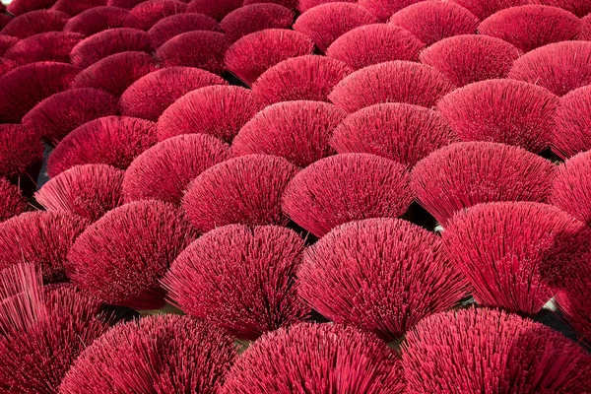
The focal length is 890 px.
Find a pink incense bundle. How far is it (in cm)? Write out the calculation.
Location: (380, 277)
Opposite edges: (297, 273), (467, 283)
Apparent size = √((467 - 297)² + (283 - 273)²) = 170 px
Actual size ≈ 45.0 cm
Distance = focal length × actual size / apparent size = 890 × 45.0 / 170 = 235.6 cm
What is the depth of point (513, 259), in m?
2.335
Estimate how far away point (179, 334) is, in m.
2.291
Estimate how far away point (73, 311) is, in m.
2.473
